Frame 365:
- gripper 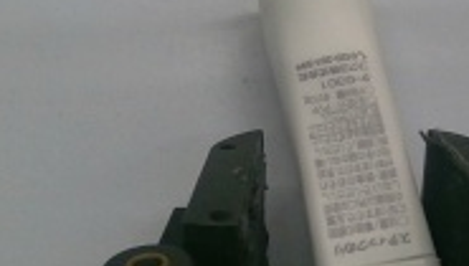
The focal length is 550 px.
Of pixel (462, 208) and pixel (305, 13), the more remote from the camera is pixel (305, 13).
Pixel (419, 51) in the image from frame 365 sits 13 centimetres from the camera.
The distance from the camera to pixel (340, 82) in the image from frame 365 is 9 centimetres.
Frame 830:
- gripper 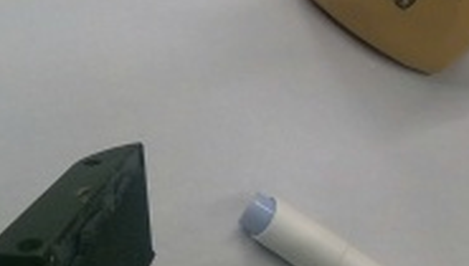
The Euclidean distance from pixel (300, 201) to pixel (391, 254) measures 3 centimetres.
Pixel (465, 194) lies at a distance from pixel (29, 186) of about 13 centimetres.
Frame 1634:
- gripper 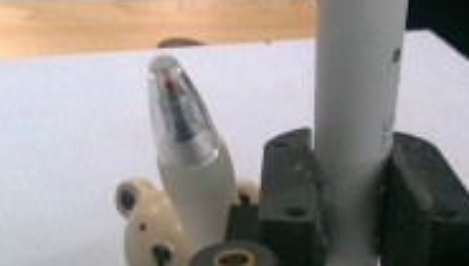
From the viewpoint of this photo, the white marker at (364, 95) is 9 centimetres away.
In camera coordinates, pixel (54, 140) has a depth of 28 centimetres.
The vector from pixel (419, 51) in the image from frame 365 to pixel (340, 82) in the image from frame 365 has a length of 5 centimetres.
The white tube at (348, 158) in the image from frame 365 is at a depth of 9 centimetres.
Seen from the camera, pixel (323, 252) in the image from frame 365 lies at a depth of 9 centimetres.
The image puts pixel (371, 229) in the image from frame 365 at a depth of 8 centimetres.
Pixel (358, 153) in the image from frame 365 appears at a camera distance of 9 centimetres.
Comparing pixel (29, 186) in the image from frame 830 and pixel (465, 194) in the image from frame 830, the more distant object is pixel (465, 194) in the image from frame 830.
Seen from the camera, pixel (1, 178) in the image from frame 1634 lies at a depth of 25 centimetres.
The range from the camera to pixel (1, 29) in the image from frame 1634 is 38 centimetres.
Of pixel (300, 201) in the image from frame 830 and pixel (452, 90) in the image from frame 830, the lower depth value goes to pixel (300, 201) in the image from frame 830.
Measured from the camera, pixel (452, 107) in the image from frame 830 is 20 centimetres away.
